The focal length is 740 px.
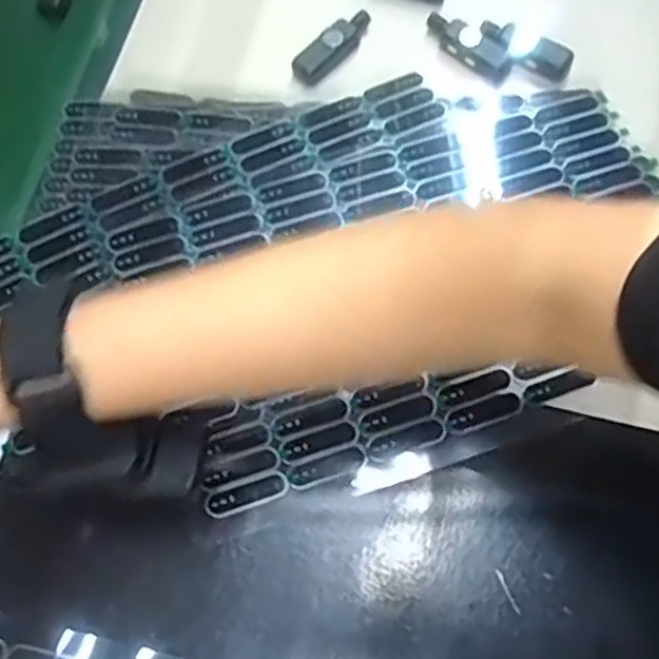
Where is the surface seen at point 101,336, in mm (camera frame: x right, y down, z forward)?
(-79, 3, 265)

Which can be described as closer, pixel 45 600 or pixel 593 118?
pixel 45 600

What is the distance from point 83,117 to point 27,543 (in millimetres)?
248

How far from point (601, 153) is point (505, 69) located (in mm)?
79

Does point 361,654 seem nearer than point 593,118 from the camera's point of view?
Yes

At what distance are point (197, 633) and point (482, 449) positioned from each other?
162 mm

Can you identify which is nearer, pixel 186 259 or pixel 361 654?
pixel 361 654

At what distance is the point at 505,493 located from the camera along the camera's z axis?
0.36 metres

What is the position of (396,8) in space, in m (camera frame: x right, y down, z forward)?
(0.044, -0.200, 0.487)

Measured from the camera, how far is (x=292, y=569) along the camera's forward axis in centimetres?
34.6

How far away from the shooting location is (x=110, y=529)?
353 mm

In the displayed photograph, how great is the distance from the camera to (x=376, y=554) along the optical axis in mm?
347

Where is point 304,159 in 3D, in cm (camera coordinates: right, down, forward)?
(-1.3, -9.4, 42.8)

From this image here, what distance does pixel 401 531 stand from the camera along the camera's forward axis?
0.35m

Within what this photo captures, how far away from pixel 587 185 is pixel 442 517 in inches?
7.96

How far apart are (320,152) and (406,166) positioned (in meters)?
0.05

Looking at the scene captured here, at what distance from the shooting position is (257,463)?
0.36 meters

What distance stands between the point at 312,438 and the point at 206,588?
0.09m

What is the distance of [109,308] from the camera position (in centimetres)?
27.0

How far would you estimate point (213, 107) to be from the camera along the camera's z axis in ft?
1.48

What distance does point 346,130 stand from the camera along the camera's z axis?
1.430 ft
